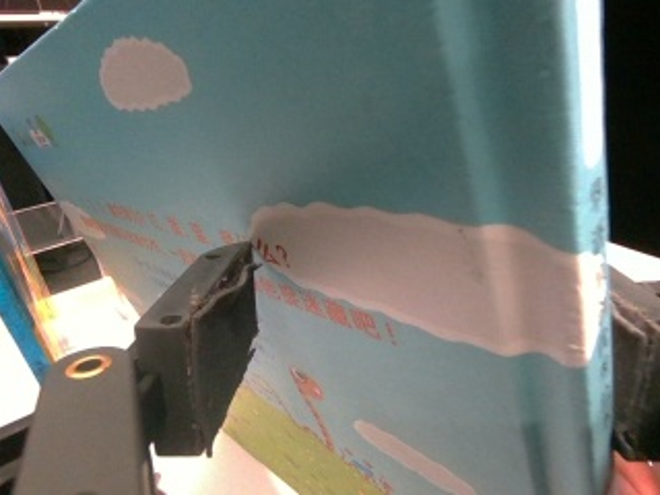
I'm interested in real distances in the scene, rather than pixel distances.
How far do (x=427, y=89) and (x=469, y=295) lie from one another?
0.124 ft

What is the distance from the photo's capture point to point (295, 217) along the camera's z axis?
4.17 inches

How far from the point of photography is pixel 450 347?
3.68 inches

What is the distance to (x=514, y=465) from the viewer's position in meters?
0.100

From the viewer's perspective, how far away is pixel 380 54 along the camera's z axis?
0.222 feet

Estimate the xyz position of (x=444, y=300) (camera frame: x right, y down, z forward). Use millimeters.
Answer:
(23, 10, 87)

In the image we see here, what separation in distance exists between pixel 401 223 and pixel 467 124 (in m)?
0.025

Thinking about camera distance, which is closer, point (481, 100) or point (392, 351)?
point (481, 100)

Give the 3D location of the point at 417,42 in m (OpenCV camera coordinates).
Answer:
(0.012, -0.029, 0.062)

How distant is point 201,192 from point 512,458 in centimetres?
9.8

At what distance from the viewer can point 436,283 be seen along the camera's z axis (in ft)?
0.282

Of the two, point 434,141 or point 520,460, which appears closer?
point 434,141

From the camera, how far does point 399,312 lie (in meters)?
0.100

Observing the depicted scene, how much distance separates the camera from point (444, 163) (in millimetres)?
70

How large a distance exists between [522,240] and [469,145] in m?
0.017

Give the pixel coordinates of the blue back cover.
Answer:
[347,207]

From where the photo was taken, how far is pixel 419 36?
61 mm
